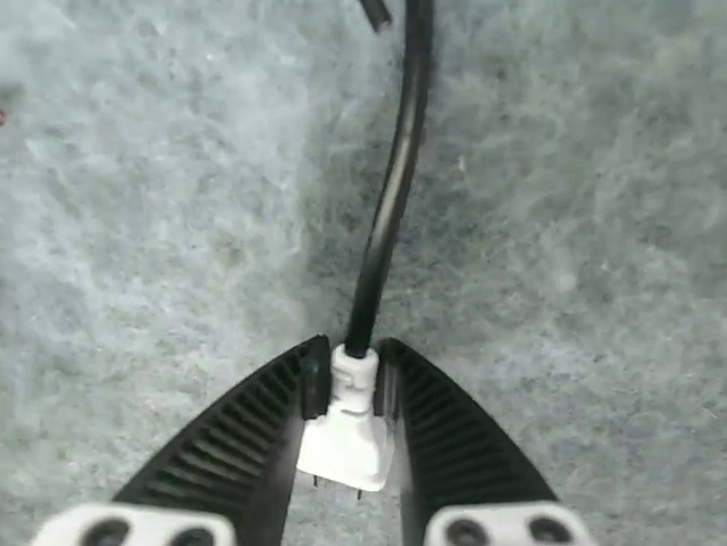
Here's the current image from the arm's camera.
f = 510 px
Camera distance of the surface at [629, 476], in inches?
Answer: Roughly 5.6 inches.
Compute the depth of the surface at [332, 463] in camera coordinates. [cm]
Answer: The surface at [332, 463] sits about 13.0 centimeters away.
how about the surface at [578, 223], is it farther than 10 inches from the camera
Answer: no
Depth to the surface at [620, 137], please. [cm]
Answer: The depth is 9.8 centimeters.
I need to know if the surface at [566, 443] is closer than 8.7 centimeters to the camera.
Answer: no
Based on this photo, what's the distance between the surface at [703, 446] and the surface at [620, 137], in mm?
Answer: Approximately 90 millimeters.
